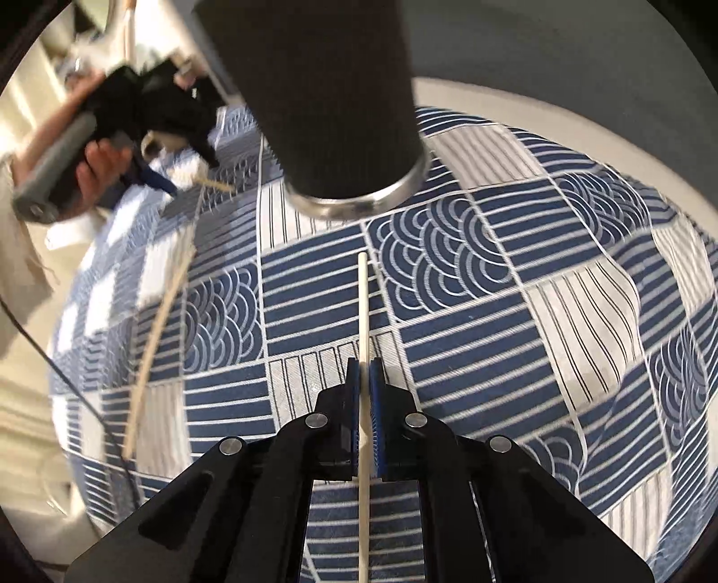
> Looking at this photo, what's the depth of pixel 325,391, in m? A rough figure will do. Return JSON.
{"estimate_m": 0.10}
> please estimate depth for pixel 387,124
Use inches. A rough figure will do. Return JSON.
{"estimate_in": 5}
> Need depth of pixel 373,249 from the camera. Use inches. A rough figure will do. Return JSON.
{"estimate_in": 6}
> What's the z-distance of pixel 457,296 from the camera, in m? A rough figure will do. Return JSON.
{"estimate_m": 0.14}
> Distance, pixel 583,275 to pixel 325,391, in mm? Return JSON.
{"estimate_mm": 156}
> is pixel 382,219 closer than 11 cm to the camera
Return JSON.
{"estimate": false}
